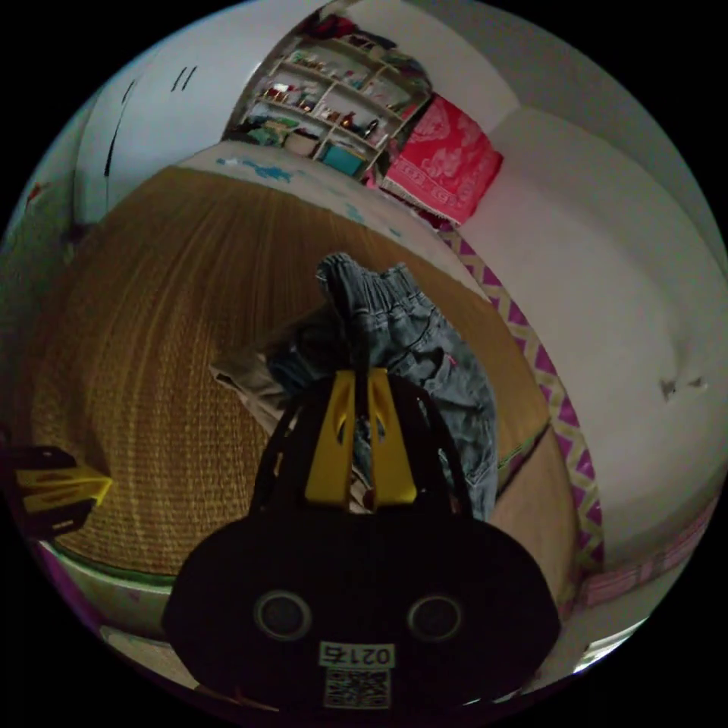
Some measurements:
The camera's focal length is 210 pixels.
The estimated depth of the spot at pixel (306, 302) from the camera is 24 in.
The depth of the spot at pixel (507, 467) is 32 in.
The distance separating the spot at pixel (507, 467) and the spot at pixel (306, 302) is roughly 43 in.
